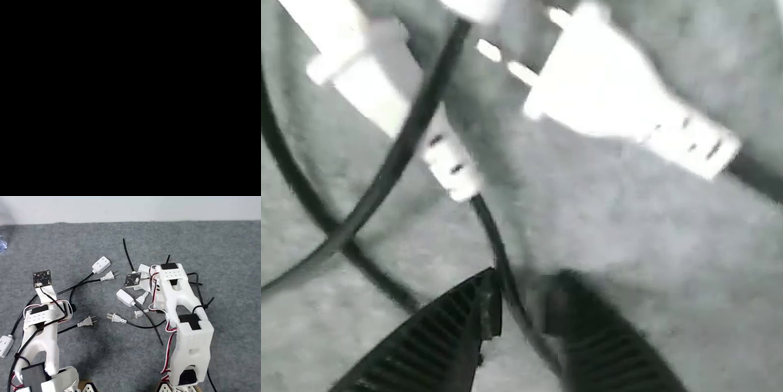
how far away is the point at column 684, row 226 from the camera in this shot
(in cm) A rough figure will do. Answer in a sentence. Looking through the camera, the point at column 684, row 226 is about 10 cm away.
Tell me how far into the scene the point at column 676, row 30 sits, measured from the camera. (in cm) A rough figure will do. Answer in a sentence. The point at column 676, row 30 is at a depth of 8 cm.
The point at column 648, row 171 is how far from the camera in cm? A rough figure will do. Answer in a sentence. By my estimate, the point at column 648, row 171 is 9 cm from the camera.
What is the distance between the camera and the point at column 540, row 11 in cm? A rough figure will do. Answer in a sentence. The camera sees the point at column 540, row 11 at a depth of 8 cm.
